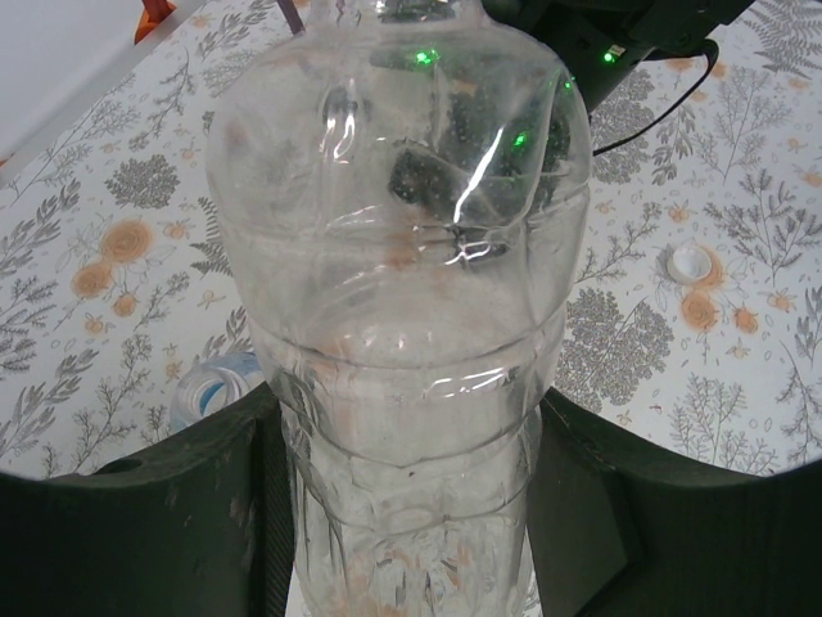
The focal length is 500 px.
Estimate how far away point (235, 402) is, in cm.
11.1
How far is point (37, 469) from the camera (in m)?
0.35
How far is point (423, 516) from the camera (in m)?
0.08
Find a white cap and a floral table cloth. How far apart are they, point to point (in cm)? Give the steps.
White cap: at (689, 266), depth ≈ 42.1 cm
Floral table cloth: at (118, 295), depth ≈ 40.3 cm
Gap in the image plane ≈ 47.1 cm
Depth gap = 42.1 - 40.3 = 1.8 cm
Distance = √(gap in the image plane² + depth gap²) = √(47.1² + 1.8²) = 47.1 cm
